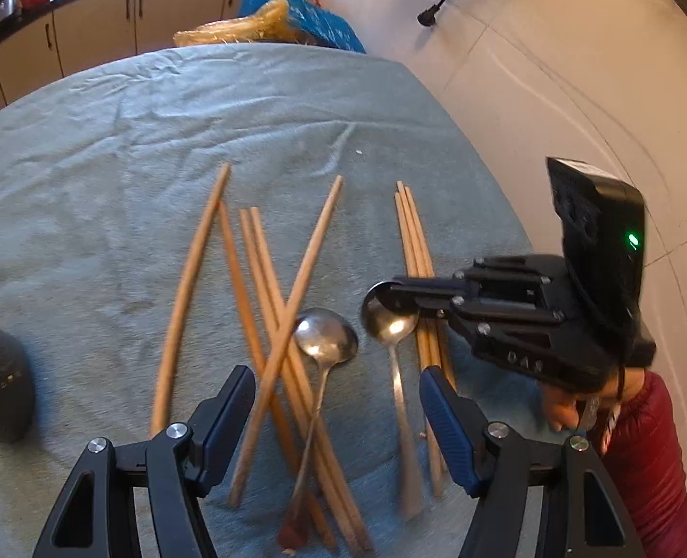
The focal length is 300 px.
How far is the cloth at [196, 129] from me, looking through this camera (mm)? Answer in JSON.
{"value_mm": 215}

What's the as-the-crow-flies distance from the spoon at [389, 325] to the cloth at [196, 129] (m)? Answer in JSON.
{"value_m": 0.231}

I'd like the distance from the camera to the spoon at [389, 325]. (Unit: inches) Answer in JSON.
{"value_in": 7.8}

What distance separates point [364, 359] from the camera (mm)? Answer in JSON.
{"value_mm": 185}

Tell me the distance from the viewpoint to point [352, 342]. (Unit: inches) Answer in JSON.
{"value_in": 7.2}

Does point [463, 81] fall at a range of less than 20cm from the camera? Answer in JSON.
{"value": false}

